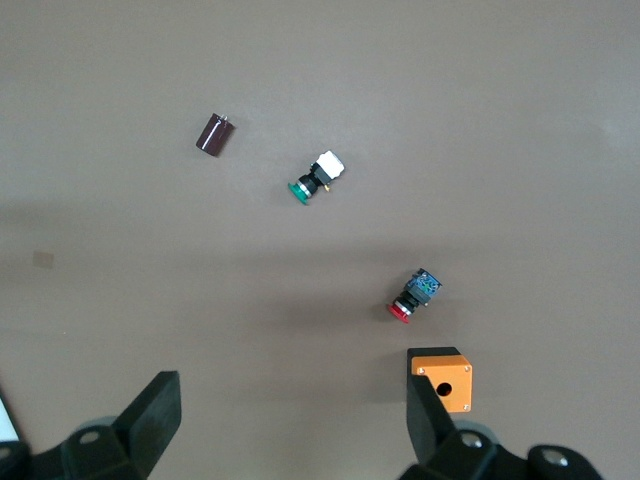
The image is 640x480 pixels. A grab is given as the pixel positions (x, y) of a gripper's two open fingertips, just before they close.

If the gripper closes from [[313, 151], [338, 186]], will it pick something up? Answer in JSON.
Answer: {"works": true}

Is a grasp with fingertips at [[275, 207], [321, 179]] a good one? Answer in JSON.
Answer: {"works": false, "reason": "finger_hits_object"}

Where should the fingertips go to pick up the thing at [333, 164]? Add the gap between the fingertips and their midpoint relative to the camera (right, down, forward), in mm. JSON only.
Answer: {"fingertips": [[303, 163], [331, 193]], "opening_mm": 57, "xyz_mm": [-7, -89, 549]}

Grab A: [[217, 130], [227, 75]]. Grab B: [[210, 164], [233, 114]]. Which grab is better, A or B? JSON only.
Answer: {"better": "B", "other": "finger_hits_object"}

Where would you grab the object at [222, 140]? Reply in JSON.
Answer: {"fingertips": [[200, 127], [232, 146]]}

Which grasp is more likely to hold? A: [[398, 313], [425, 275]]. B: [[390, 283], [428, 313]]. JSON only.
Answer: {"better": "B", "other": "too_narrow"}

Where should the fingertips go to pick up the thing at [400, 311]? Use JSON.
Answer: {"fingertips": [[387, 310], [436, 274]]}

